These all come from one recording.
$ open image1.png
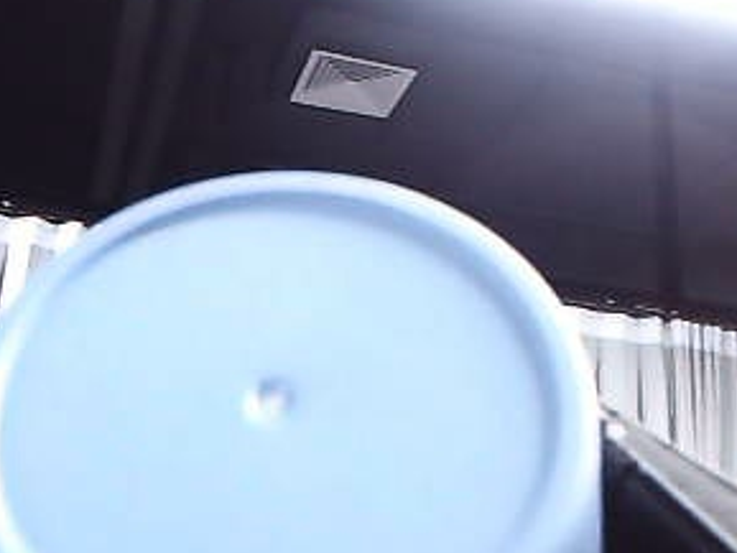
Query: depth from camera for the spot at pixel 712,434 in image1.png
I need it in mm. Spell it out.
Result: four thousand twenty millimetres
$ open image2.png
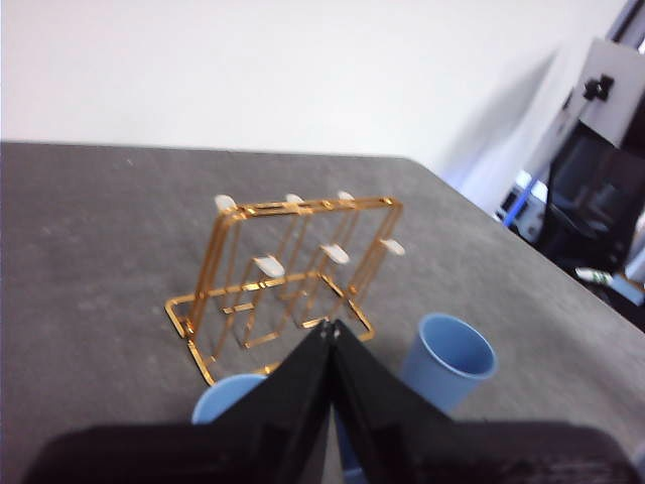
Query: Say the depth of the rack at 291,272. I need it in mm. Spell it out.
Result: six hundred thirty-nine millimetres
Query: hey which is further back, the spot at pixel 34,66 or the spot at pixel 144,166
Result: the spot at pixel 144,166
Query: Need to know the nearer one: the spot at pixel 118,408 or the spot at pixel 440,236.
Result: the spot at pixel 118,408
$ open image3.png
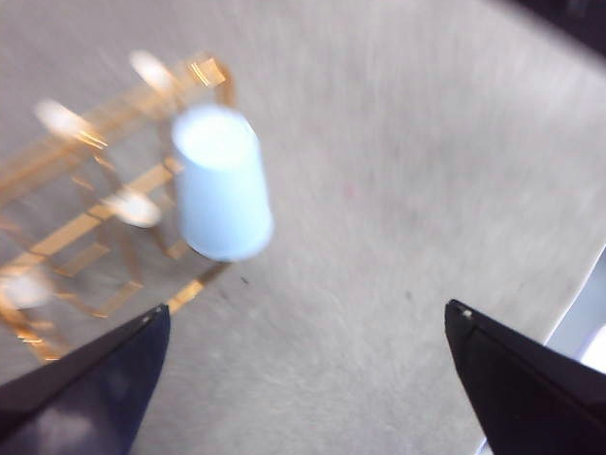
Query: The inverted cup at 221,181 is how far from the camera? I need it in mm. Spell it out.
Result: three hundred twenty-four millimetres
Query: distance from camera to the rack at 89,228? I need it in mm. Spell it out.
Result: four hundred forty millimetres
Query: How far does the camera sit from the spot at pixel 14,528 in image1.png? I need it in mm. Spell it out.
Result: ninety-six millimetres
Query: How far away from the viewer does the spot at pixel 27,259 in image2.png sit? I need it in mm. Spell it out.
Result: four hundred ninety-four millimetres
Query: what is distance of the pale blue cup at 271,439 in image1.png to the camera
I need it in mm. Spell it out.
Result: one hundred two millimetres
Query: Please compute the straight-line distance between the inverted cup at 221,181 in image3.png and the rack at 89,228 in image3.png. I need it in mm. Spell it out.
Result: one hundred ninety-three millimetres
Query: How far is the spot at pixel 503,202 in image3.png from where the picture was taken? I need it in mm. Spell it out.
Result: five hundred seventeen millimetres
